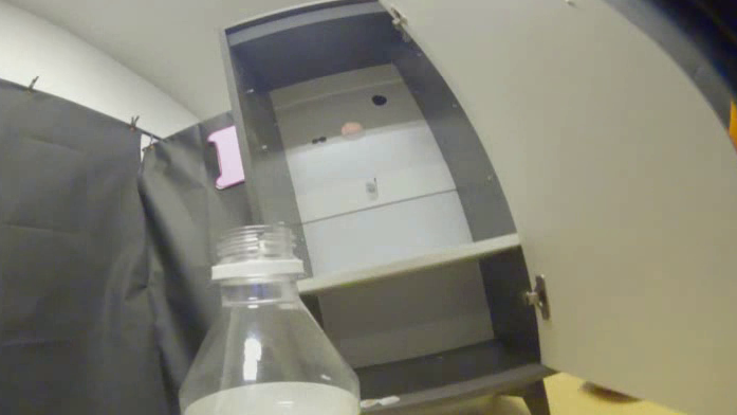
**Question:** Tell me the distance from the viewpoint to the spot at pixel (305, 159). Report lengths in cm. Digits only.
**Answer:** 85

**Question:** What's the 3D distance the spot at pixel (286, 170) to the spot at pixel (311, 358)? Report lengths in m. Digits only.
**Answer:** 0.74

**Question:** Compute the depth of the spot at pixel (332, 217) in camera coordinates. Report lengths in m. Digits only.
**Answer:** 0.80

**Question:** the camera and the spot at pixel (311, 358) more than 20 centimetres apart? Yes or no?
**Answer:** no

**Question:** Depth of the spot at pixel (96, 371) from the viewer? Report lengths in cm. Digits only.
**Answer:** 66

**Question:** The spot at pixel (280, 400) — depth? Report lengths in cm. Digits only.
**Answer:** 8

